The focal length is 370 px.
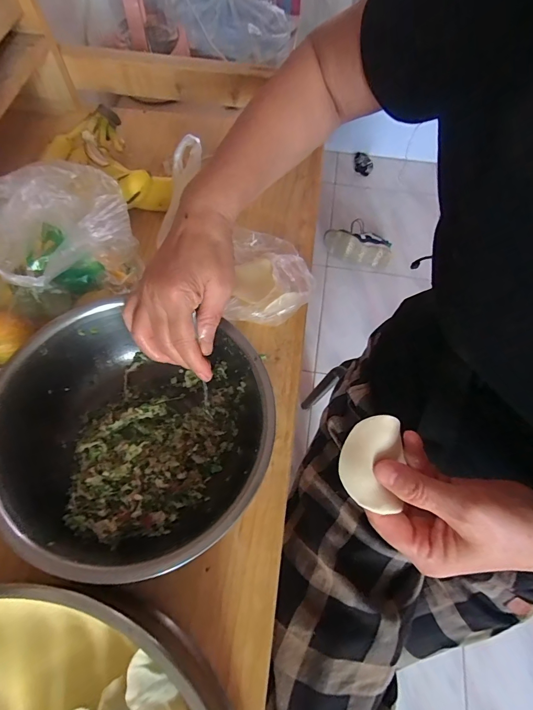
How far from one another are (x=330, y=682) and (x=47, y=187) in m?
0.527

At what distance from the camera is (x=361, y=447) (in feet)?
0.839

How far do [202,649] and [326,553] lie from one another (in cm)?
14.0

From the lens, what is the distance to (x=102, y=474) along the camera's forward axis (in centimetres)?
30.7

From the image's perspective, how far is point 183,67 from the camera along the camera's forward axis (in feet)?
1.677

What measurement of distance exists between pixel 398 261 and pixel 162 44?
0.906 m

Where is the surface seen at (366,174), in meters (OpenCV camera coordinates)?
(0.390, -0.701, 1.454)

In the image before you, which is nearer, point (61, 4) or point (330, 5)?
point (61, 4)

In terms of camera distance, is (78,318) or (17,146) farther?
(17,146)

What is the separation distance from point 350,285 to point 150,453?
1.072 m

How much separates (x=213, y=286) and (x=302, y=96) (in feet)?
0.617

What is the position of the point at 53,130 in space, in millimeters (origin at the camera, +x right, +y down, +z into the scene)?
(-329, -347, 578)

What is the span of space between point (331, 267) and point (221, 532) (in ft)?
3.729

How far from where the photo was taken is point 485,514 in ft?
0.718

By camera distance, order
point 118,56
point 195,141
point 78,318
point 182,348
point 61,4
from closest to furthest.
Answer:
point 182,348 < point 78,318 < point 195,141 < point 118,56 < point 61,4

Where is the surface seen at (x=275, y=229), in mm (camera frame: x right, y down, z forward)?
(12, -161, 481)

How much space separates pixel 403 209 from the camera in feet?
4.577

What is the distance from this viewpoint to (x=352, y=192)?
1.432 m

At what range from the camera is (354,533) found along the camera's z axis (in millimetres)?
391

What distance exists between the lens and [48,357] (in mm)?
329

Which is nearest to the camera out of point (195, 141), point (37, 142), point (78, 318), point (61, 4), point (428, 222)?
point (78, 318)

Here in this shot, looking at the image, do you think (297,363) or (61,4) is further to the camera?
(61,4)

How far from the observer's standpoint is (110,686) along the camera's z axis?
0.275m
